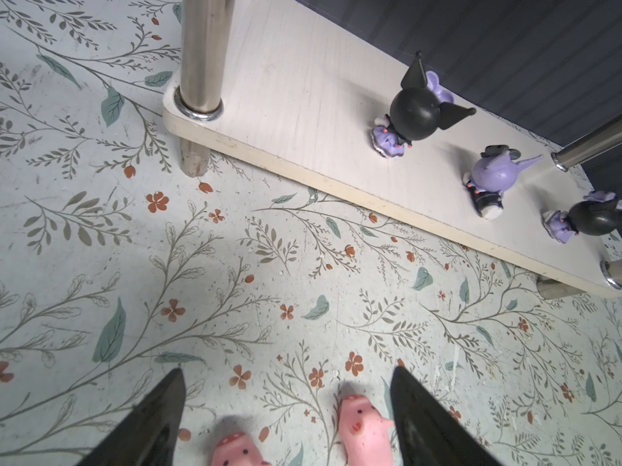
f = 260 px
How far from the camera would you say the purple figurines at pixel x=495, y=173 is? It's roughly 0.241 metres from the lens.
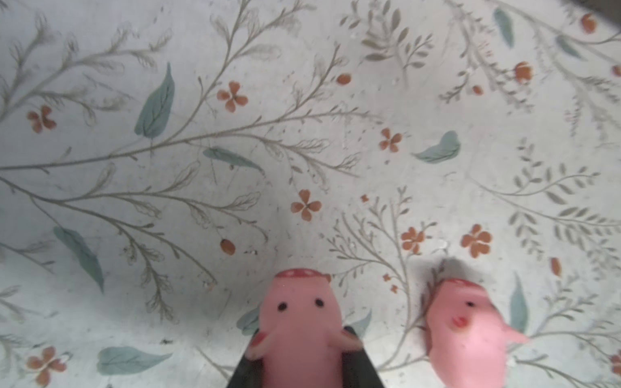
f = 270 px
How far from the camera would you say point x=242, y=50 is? It's roughly 0.135 metres from the lens.
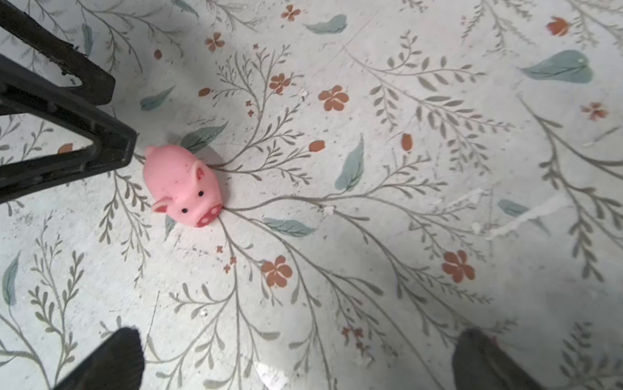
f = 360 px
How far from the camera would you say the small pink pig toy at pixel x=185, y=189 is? It's roughly 0.181 metres from the lens.
